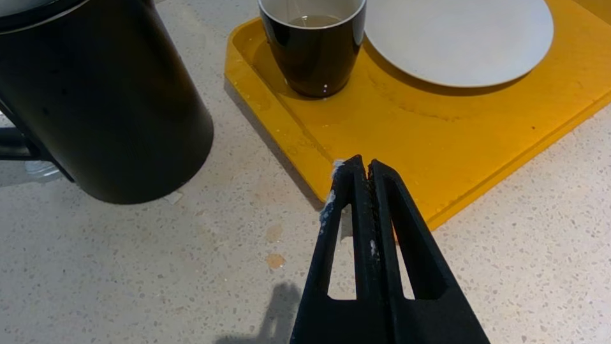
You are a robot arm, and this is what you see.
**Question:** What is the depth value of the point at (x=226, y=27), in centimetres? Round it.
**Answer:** 46 centimetres

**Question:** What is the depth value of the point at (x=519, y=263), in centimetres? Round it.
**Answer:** 31 centimetres

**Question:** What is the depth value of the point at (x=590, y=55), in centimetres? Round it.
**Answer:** 41 centimetres

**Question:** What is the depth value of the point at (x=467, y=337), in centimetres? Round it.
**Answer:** 7 centimetres

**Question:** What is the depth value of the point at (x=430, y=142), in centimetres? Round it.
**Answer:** 37 centimetres

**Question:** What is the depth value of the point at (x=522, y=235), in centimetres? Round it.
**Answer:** 32 centimetres

